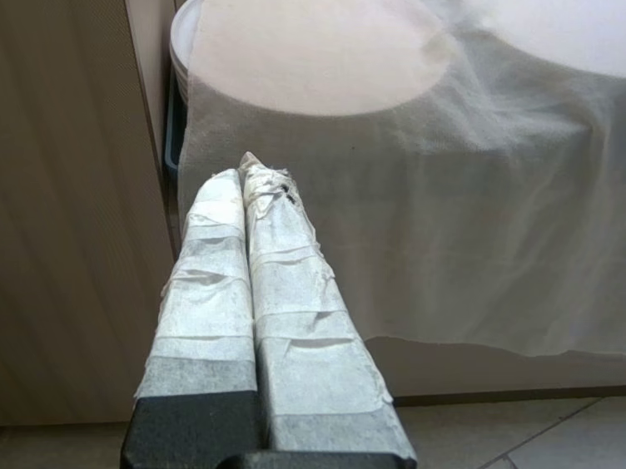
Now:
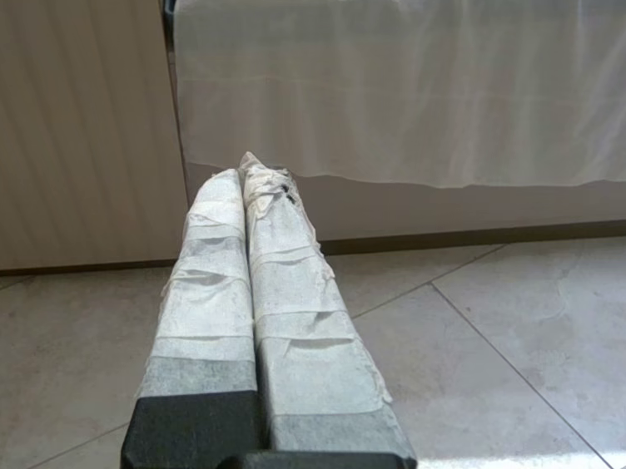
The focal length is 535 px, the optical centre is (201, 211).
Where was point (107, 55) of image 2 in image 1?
[81, 223]
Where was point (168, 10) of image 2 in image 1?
[170, 161]
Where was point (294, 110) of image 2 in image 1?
[344, 279]
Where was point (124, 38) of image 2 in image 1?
[104, 205]
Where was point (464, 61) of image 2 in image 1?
[592, 223]
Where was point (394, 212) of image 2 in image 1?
[462, 372]
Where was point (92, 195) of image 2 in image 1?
[70, 363]
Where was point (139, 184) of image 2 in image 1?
[131, 353]
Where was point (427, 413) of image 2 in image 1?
out of view
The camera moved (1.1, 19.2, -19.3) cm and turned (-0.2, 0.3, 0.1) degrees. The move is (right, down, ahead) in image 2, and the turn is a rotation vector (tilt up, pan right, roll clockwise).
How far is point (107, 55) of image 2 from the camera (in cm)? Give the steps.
In image 1: (81, 223)
Lens distortion: small
Corrected for the turn = (81, 223) rotated by (0.2, -0.3, -0.1) degrees = (78, 221)
Shift in y = 221 - 55 = 166 px
Pixels from centre = 221 - 211 = 10 px
Depth = (focal length · move down - pixels from centre · move ahead) / shift = (535 · 19.2 - 10 · (-19.3)) / 166 = (10272 - (-193)) / 166 = 10465 / 166 = 63.0 cm
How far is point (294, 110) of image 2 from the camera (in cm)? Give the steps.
In image 1: (344, 279)
Lens distortion: small
Corrected for the turn = (344, 279) rotated by (0.2, -0.3, -0.1) degrees = (341, 277)
Shift in y = 277 - 110 = 167 px
Pixels from centre = 277 - 211 = 66 px
Depth = (focal length · move down - pixels from centre · move ahead) / shift = (535 · 19.2 - 66 · (-19.3)) / 167 = (10272 - (-1273.8)) / 167 = 11545.8 / 167 = 69.1 cm
